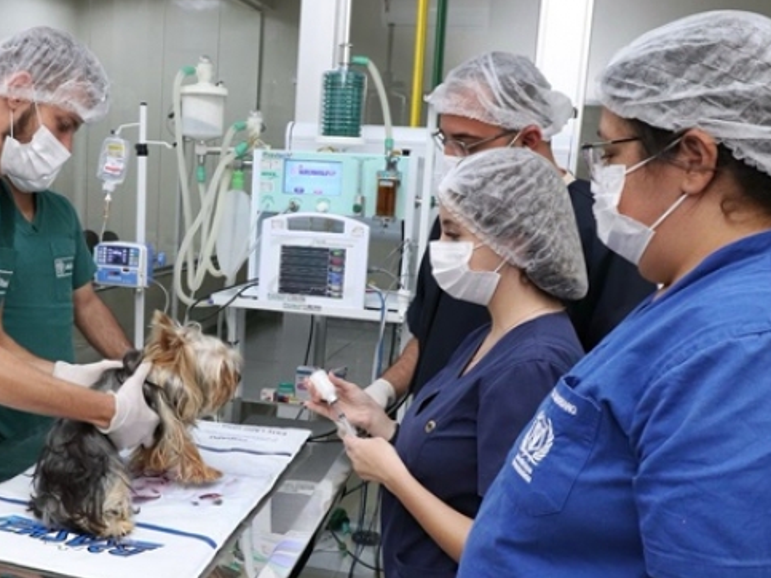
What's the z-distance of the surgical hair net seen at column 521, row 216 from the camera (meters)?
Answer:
approx. 1.69 m
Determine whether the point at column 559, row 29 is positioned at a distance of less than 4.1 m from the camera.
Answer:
yes
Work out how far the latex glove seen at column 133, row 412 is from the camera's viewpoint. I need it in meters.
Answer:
approx. 1.91 m
